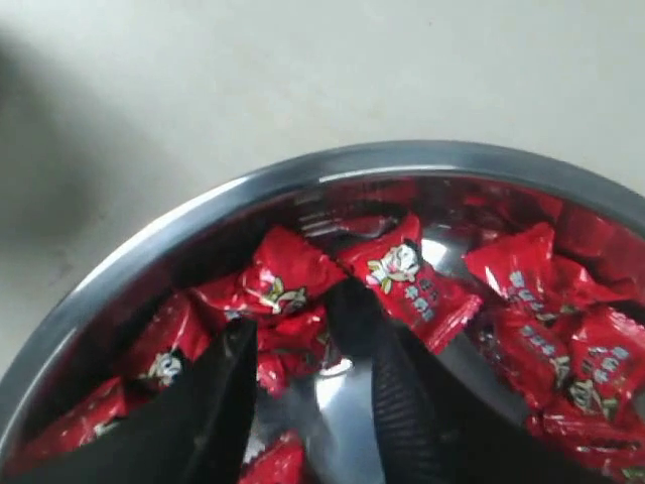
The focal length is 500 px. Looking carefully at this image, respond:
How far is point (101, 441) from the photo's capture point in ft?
0.220

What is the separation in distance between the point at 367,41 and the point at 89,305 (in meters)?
0.107

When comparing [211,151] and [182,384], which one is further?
[211,151]

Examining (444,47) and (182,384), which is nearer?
(182,384)

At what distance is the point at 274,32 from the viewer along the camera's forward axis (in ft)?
0.497

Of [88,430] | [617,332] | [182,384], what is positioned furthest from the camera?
[617,332]

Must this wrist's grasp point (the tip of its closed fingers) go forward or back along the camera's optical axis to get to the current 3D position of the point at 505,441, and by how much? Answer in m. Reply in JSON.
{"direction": "back", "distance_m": 0.050}

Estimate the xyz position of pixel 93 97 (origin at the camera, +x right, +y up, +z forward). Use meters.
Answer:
(-0.068, 0.037, 0.150)

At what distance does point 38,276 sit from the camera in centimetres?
15.1

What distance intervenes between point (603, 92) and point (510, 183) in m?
0.067

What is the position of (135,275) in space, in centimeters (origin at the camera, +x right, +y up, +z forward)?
(-4.3, -1.2, 11.4)

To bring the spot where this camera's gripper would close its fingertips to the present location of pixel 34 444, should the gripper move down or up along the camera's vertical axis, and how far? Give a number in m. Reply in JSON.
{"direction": "down", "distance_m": 0.022}

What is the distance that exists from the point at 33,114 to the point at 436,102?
12.2cm

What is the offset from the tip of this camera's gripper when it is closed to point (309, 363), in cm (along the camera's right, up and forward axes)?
(-0.3, -0.8, 1.9)

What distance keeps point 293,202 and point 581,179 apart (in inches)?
2.70

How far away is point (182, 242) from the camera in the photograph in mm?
114

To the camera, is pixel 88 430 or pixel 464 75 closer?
pixel 88 430

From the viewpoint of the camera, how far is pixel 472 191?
0.423ft

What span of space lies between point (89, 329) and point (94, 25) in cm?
9.0

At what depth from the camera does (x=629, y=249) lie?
0.129m

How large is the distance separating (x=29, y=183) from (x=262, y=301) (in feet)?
0.264

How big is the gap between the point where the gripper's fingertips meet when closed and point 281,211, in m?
0.036

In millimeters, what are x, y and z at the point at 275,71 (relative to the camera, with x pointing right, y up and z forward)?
(-14, 46, 152)

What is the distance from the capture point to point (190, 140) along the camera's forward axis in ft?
0.498

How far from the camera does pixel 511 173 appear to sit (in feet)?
0.387

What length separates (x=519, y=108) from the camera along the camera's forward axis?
0.516 feet

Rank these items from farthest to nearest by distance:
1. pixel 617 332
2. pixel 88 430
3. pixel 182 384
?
pixel 617 332 > pixel 88 430 > pixel 182 384
